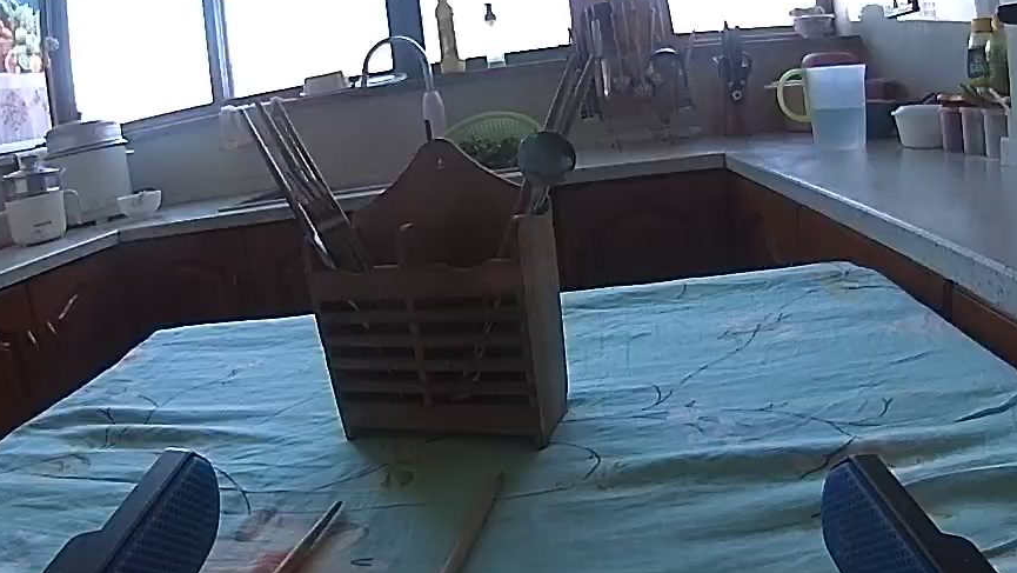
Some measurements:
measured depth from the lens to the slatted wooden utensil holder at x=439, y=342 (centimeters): 40.1
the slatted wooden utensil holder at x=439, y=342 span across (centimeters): 14.6
